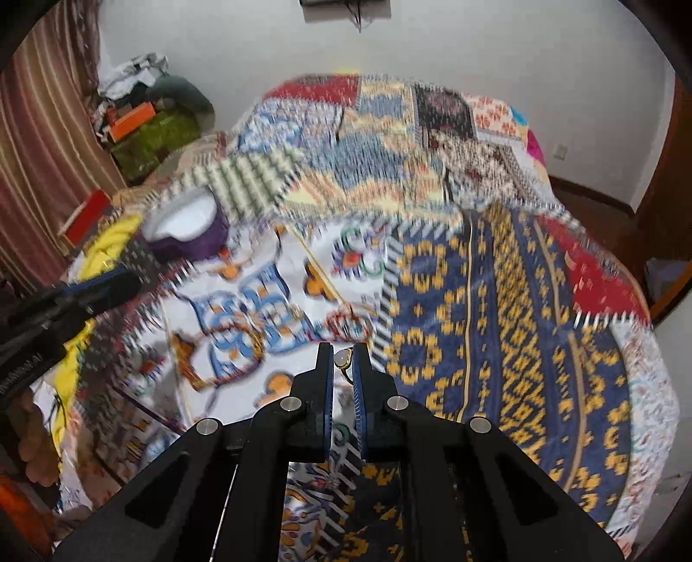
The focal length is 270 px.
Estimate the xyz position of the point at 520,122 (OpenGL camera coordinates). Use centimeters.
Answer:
(47.6, 42.6, -47.6)

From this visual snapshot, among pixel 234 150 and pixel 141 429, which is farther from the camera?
pixel 234 150

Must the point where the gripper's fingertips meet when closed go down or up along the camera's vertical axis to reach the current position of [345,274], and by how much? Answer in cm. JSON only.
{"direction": "up", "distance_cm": 4.5}

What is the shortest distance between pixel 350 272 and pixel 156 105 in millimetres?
1586

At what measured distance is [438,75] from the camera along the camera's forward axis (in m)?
0.943

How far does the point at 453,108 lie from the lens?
0.494 metres

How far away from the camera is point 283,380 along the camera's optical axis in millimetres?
168

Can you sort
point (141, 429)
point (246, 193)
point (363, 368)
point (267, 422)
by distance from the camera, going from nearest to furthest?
point (267, 422) → point (363, 368) → point (141, 429) → point (246, 193)

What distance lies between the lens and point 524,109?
35.99 inches

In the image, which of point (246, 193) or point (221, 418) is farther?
point (246, 193)

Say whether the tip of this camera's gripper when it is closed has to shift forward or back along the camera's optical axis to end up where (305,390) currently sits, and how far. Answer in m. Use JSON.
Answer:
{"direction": "back", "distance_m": 0.040}

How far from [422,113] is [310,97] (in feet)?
0.882

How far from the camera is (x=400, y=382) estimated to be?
0.166m

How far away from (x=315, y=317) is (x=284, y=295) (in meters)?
0.033

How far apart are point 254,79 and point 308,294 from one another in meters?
1.529

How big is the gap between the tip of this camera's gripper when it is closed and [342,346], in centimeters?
5.6

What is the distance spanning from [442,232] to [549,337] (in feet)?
0.397

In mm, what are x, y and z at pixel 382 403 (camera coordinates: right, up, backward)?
(15, -38, -80)

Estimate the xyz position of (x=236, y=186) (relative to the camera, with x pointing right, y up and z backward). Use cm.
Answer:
(-12.4, 12.2, -29.7)

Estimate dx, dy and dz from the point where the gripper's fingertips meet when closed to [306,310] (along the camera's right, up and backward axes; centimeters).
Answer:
(-2.5, 1.8, -7.7)

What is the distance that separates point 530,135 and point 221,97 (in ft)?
5.221

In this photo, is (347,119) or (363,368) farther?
(347,119)

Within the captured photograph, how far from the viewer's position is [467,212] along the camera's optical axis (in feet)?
0.748

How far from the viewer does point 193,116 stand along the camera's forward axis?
126.4 cm

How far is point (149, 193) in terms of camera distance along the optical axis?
2.334ft

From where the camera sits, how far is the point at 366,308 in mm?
199

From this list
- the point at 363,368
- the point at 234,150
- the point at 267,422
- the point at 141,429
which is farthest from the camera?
the point at 234,150
